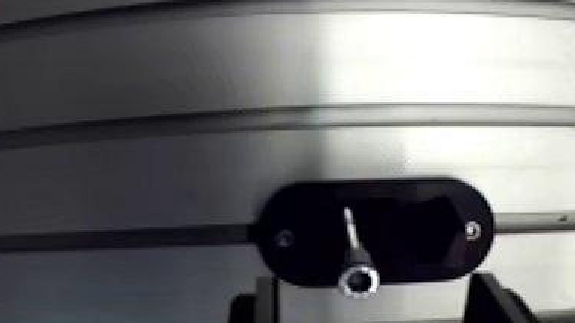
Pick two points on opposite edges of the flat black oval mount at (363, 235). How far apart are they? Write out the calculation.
Real size: about 10.8 cm
Edges: (250, 239), (495, 231)
Size in the image = sqrt((495 - 250)^2 + (239 - 231)^2) = 245 px
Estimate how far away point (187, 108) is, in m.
0.244
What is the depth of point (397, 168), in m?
0.250
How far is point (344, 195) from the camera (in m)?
0.243
